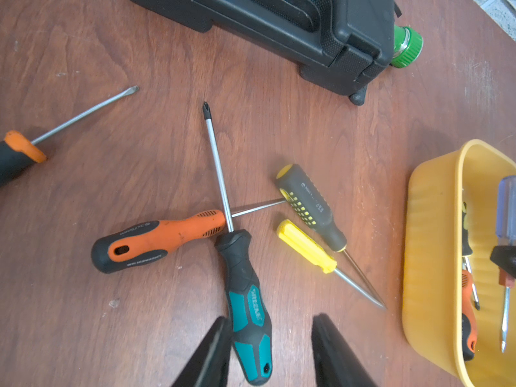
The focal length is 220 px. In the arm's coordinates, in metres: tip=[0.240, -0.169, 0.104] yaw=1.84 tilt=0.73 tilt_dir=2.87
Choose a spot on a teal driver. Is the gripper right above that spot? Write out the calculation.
Teal driver: at (249, 311)
Where the gripper would land: (233, 286)
Offset right in the image ≈ 0.011 m
Offset up in the image ≈ -0.017 m
Image right, in the arm's axes = (cos(yaw), sin(yaw)) = (cos(1.84), sin(1.84)) = (-0.266, 0.964)
Image up, in the arm's axes = (-sin(yaw), cos(yaw)) = (-0.964, -0.266)
Move = offset right · image right + offset up · image up = 0.011 · (-0.266, 0.964) + (-0.017) · (-0.964, -0.266) = (0.013, 0.015) m
New position = tip + move = (0.240, -0.169) + (0.013, 0.015) = (0.253, -0.154) m
Length of the move = √(0.013² + 0.015²) = 0.01985 m
Lined up (within 0.02 m)? 0.01985 < 0.02, so yes
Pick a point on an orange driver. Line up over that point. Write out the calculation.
Orange driver: at (156, 238)
Where the gripper would land: (233, 286)
Offset right in the image ≈ -0.052 m
Offset up in the image ≈ 0.033 m
Image right, in the arm's axes = (cos(yaw), sin(yaw)) = (cos(1.84), sin(1.84)) = (-0.266, 0.964)
Image up, in the arm's axes = (-sin(yaw), cos(yaw)) = (-0.964, -0.266)
Move = offset right · image right + offset up · image up = -0.052 · (-0.266, 0.964) + 0.033 · (-0.964, -0.266) = (-0.018, -0.059) m
New position = tip + move = (0.240, -0.169) + (-0.018, -0.059) = (0.222, -0.228) m
Length of the move = √((-0.018)² + (-0.059)²) = 0.062 m
Lined up to begin with (within 0.02 m)? 0.062 ≥ 0.02, so no
